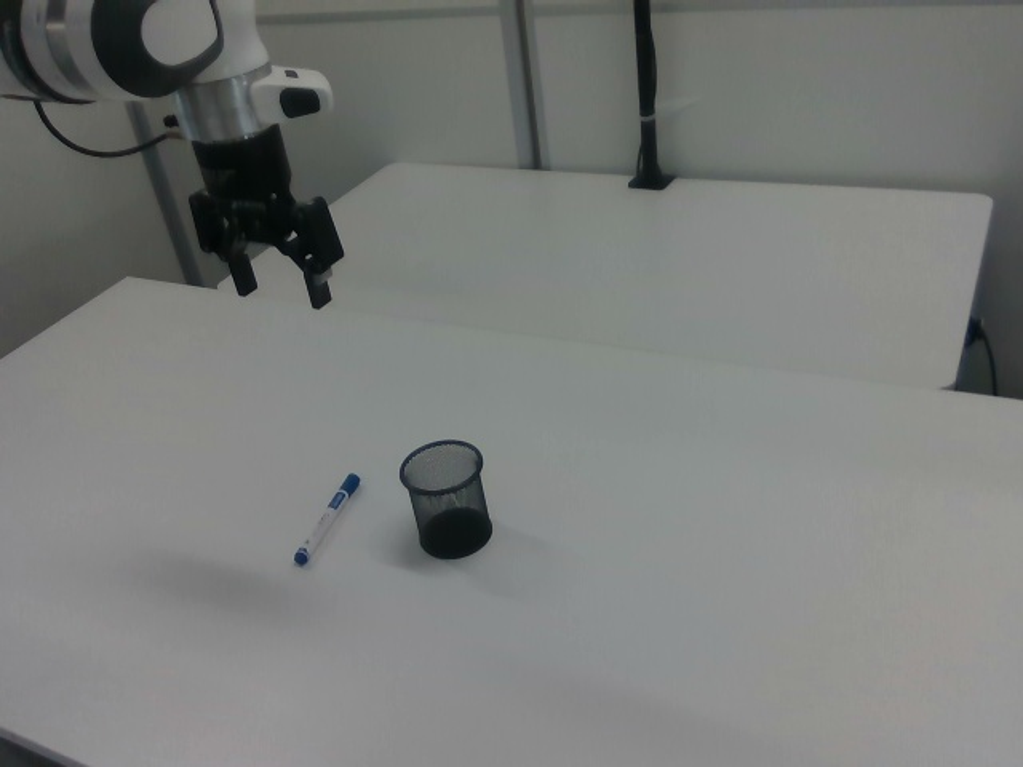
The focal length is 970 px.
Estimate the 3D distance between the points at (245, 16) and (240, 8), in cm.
0.8
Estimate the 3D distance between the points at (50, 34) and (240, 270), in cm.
29.1
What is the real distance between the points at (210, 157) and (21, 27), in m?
0.17
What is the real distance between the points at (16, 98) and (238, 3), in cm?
18.6
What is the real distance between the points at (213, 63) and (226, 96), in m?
0.03
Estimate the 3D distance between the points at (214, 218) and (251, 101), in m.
0.15
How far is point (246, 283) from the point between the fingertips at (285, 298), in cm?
4.5
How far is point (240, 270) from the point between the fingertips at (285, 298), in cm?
5.1
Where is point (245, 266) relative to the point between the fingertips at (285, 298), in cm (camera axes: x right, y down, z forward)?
-4.0, -3.1, 0.8
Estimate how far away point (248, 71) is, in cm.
78.4
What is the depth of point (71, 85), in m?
0.70
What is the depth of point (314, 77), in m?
0.82
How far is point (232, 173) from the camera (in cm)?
81.6
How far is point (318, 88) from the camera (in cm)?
80.7
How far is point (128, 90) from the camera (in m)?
0.69
